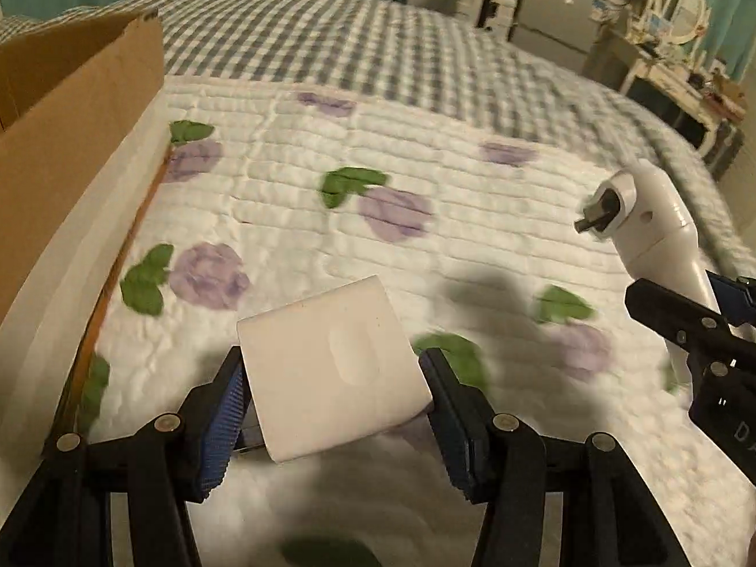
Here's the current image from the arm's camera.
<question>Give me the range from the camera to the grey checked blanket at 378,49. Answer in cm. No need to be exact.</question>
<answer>27 cm.</answer>
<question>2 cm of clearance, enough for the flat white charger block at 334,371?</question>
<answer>No.</answer>
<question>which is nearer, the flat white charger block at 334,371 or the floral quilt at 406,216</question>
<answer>The flat white charger block.</answer>
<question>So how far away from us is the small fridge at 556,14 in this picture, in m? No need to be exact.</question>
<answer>1.04 m.</answer>
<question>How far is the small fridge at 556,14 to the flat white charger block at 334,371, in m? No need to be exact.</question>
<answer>1.75 m.</answer>
